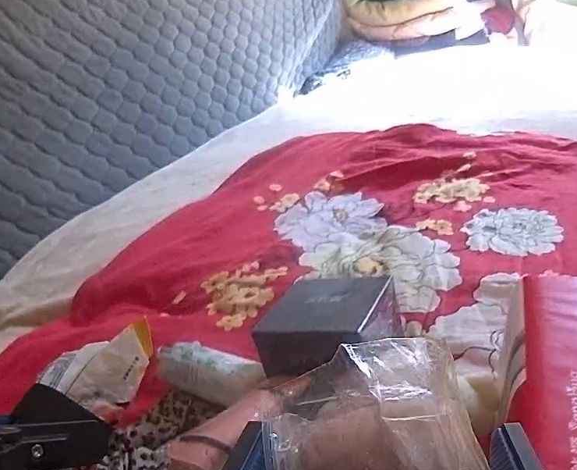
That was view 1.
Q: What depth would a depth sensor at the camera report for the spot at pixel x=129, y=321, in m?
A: 0.443 m
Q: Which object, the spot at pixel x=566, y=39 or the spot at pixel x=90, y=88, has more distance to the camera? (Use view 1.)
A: the spot at pixel x=566, y=39
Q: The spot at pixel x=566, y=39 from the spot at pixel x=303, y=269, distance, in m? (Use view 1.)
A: 2.641 m
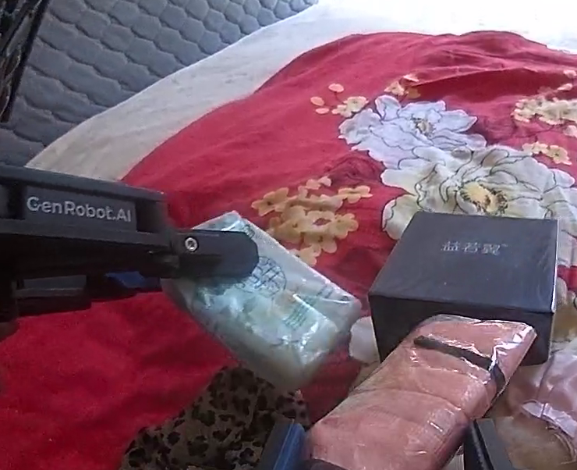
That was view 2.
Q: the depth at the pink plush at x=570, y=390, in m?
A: 0.138 m
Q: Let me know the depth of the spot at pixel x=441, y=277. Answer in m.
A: 0.182 m
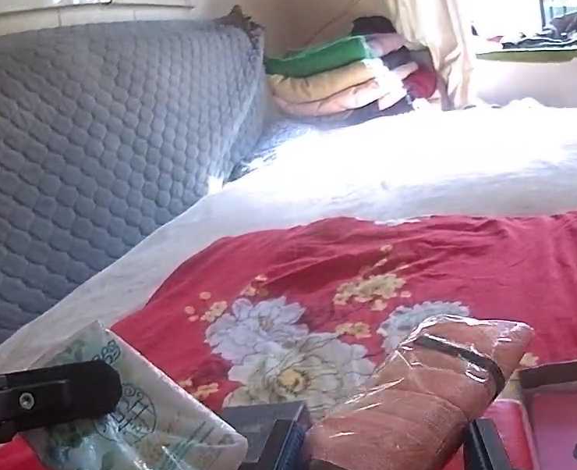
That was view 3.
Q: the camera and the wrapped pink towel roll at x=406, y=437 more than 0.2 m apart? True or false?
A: false
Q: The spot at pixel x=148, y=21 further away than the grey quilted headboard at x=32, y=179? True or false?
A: true
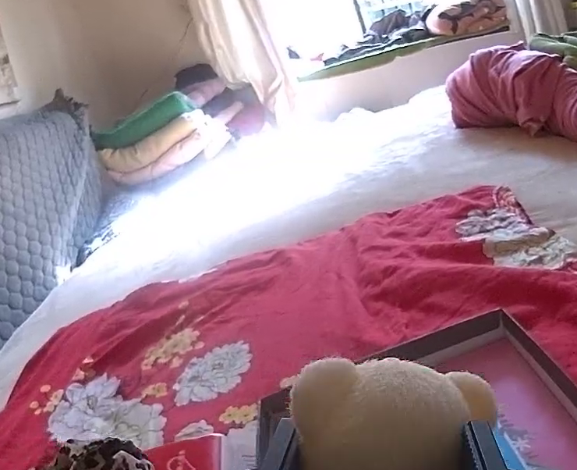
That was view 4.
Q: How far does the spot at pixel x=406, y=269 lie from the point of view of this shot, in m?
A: 0.526 m
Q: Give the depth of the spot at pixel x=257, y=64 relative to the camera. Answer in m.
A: 2.632 m
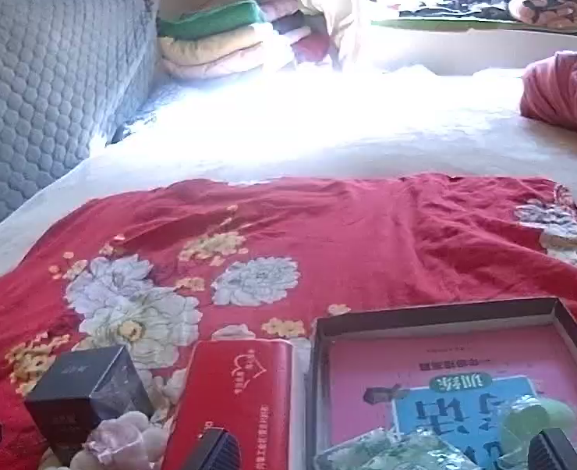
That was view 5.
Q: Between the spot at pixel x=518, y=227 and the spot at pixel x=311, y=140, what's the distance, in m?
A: 0.583 m
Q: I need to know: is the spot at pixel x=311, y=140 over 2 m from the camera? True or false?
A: false
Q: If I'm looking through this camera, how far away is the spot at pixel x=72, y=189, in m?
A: 1.010 m
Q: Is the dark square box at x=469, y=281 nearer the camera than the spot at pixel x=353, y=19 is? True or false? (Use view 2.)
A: true
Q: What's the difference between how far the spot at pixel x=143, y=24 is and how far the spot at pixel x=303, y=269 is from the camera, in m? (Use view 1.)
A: 0.497 m
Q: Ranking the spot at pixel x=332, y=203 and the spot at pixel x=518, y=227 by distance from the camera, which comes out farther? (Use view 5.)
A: the spot at pixel x=332, y=203
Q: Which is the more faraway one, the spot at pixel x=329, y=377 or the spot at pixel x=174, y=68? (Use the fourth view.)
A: the spot at pixel x=174, y=68
